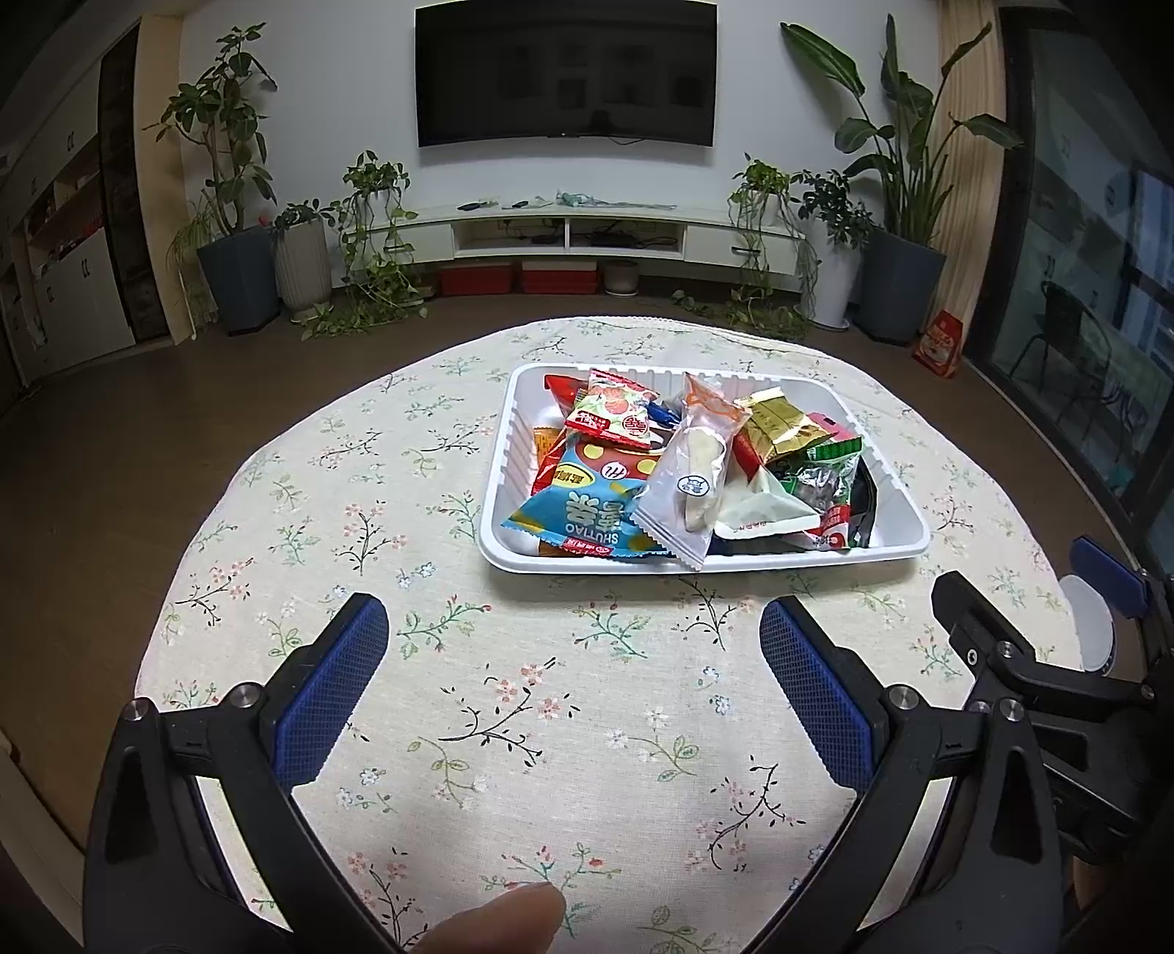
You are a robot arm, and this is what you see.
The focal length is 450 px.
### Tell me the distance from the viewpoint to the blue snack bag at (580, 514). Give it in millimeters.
211 mm

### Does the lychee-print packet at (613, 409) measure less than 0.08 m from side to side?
Yes

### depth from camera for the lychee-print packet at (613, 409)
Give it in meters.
0.237 m

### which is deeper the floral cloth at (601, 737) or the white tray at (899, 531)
The white tray

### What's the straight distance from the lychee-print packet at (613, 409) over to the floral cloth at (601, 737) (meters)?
0.161 m

